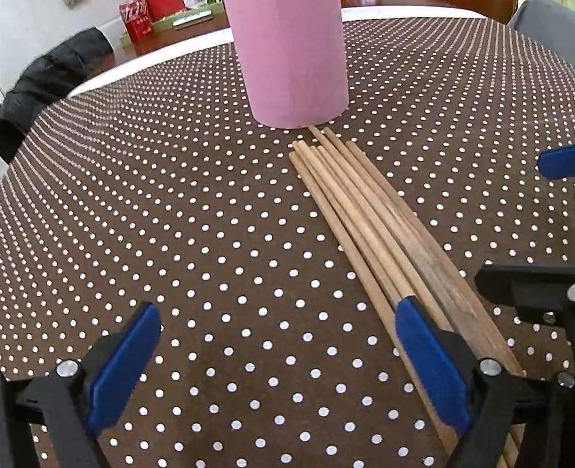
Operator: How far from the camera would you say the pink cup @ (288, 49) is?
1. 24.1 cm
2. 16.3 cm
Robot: 2. 16.3 cm
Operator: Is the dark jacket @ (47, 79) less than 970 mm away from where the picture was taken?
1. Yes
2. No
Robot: 1. Yes
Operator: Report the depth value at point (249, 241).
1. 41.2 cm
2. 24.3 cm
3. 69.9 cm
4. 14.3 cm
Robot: 4. 14.3 cm
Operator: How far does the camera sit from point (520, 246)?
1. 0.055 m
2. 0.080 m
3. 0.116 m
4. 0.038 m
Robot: 3. 0.116 m
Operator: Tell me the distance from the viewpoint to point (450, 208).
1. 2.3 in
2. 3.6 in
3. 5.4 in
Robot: 3. 5.4 in
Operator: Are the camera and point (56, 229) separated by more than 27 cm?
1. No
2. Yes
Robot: 1. No
